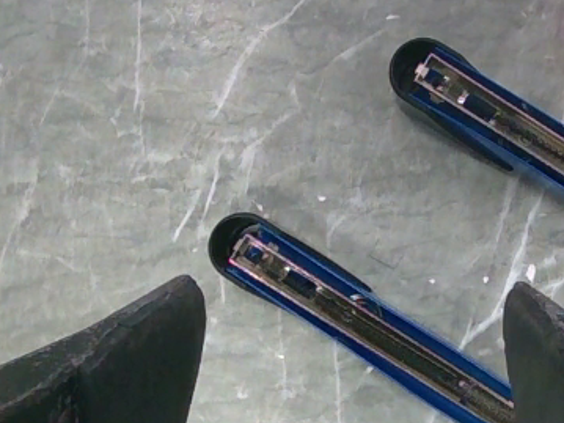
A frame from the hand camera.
shallower of the spot at pixel (58, 272) and the spot at pixel (93, 395) ... The spot at pixel (93, 395)
estimated depth of the spot at pixel (132, 16) ... 31cm
depth of the spot at pixel (490, 14) ... 28cm
depth of the spot at pixel (222, 393) ... 30cm
